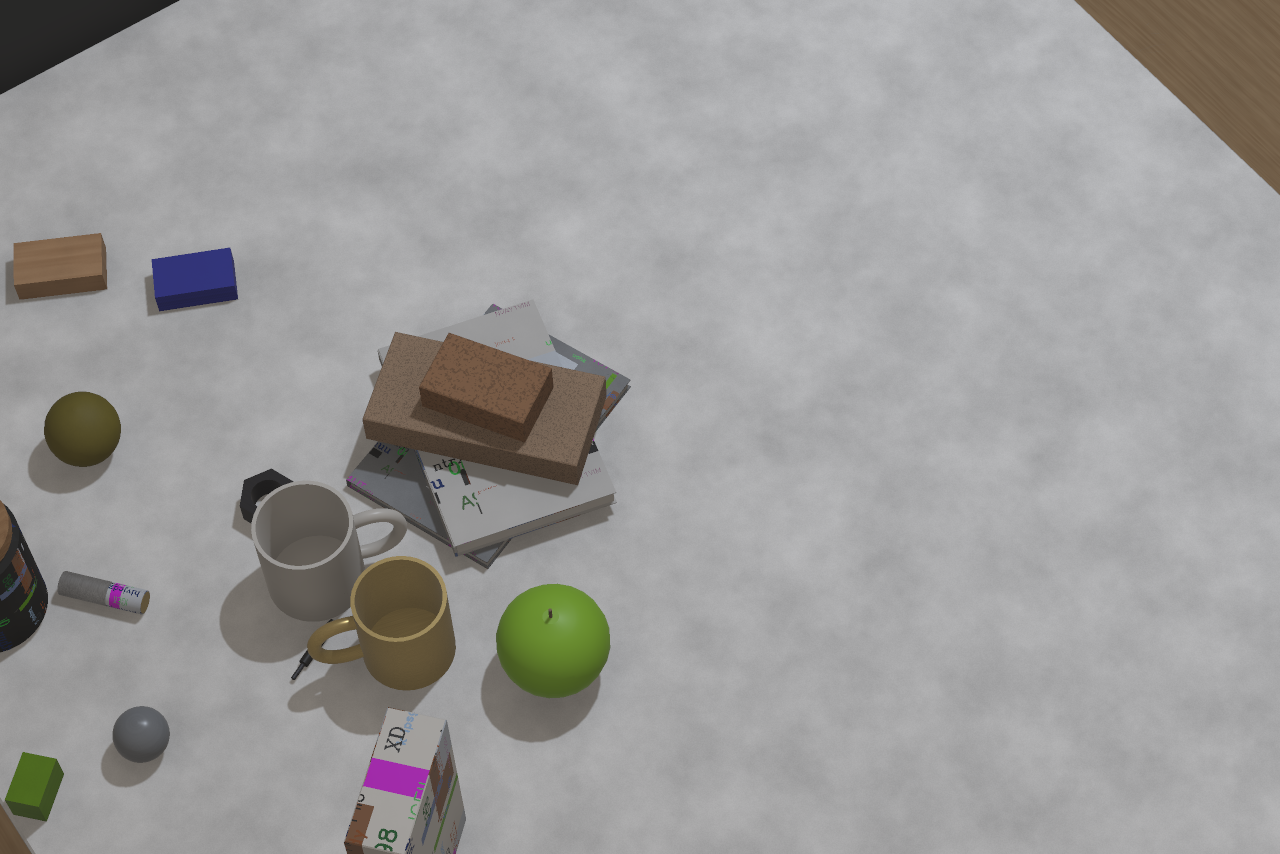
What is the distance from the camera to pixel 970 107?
212.5 centimetres

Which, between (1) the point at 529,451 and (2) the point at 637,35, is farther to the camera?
(2) the point at 637,35

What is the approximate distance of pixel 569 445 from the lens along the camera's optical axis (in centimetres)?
189.9

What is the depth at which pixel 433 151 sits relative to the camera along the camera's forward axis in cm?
211.3

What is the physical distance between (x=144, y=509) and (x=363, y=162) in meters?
0.355

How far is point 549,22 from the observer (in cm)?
218.1

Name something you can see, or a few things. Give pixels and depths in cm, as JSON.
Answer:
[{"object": "box", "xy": [486, 387], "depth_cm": 189.3}, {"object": "block", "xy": [60, 266], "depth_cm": 203.5}]

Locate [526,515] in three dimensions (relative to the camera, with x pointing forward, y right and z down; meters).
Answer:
(1.903, -0.083, 0.065)

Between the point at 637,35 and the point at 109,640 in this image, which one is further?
the point at 637,35

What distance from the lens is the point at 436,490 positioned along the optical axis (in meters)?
1.915

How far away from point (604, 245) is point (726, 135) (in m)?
0.147

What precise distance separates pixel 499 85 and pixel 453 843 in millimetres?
679

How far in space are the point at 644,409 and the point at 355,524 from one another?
256mm

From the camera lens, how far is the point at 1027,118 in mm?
2118

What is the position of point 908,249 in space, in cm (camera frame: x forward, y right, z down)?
(205.3, 21.3, -14.1)

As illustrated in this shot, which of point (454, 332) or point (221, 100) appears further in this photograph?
point (221, 100)

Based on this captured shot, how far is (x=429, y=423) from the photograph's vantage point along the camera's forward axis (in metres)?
1.911

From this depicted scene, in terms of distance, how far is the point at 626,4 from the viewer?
2.190 m
